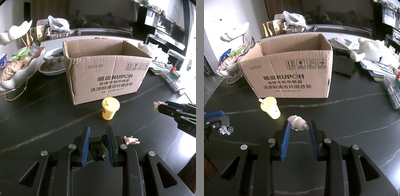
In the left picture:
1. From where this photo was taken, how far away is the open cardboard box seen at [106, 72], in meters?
~0.212 m
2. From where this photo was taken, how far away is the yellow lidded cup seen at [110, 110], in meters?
~0.206 m
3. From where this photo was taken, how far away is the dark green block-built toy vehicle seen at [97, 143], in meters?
~0.106 m
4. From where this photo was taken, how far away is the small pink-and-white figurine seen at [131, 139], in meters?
~0.200 m
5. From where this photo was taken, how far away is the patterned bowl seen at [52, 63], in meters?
~0.344 m
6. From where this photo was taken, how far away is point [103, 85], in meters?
~0.246 m
